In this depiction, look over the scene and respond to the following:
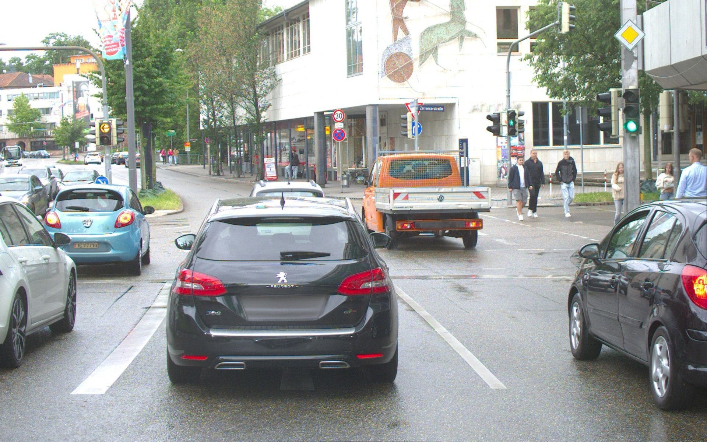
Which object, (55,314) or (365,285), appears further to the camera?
(55,314)

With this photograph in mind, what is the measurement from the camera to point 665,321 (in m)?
8.11

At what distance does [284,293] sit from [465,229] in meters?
15.8

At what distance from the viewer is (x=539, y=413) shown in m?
8.59

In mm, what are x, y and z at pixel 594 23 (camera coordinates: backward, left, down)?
(-41352, -7989, -6295)

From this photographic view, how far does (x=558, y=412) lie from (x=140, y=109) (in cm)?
3802

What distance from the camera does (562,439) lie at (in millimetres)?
7768

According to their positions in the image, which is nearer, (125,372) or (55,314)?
(125,372)

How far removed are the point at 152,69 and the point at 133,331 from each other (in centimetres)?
3508

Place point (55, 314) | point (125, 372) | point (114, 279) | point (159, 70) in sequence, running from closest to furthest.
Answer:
1. point (125, 372)
2. point (55, 314)
3. point (114, 279)
4. point (159, 70)

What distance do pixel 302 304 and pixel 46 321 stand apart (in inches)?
141

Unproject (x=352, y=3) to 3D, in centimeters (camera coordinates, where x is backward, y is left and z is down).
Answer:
(-5854, -6, -980)

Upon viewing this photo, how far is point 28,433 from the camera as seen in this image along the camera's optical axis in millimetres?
8045

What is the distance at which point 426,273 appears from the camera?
20383mm

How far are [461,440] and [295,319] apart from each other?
1634mm

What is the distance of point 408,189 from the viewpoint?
79.4 ft

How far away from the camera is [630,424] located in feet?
26.9

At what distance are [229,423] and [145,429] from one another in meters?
0.59

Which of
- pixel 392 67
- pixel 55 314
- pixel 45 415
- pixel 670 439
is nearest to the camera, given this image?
pixel 670 439

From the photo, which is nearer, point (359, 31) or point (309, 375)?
point (309, 375)

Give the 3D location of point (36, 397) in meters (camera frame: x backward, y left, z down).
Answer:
(-9.44, 2.35, 1.35)

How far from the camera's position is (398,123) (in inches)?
2602

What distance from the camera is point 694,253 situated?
812 centimetres
